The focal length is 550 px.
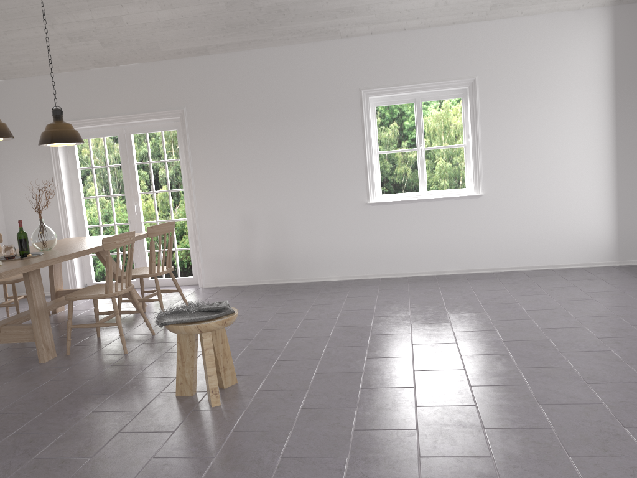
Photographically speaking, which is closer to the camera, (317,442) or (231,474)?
(231,474)

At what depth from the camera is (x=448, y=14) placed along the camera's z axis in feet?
18.4

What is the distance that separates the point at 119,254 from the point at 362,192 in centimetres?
284

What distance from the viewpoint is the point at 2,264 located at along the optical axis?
4148 mm

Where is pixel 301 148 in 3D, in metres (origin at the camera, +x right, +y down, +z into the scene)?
(-0.19, -1.01, 6.16)

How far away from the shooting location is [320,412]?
287 cm

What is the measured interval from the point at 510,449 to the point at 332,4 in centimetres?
460

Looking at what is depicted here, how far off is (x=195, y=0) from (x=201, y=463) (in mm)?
4632

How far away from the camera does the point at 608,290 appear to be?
4.83 meters

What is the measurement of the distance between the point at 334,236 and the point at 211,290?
1.55m

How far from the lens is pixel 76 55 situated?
6.20 meters

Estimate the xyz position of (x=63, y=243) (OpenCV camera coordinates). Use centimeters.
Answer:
(-257, 4, 556)

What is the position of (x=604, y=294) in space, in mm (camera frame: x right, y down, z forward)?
(2445, 476, 4719)

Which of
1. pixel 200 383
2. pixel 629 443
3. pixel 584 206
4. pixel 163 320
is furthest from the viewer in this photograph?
pixel 584 206

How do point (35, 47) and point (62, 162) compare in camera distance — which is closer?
point (35, 47)

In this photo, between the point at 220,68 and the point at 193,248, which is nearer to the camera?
the point at 220,68

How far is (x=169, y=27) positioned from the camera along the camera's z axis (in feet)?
19.1

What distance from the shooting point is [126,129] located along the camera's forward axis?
6633 mm

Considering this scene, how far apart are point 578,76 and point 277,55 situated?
3164 mm

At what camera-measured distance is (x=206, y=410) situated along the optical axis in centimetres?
303

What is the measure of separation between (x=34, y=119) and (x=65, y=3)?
160 centimetres

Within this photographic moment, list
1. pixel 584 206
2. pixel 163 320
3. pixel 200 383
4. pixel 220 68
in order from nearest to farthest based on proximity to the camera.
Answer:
pixel 163 320 → pixel 200 383 → pixel 584 206 → pixel 220 68

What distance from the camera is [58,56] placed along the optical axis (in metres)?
6.23
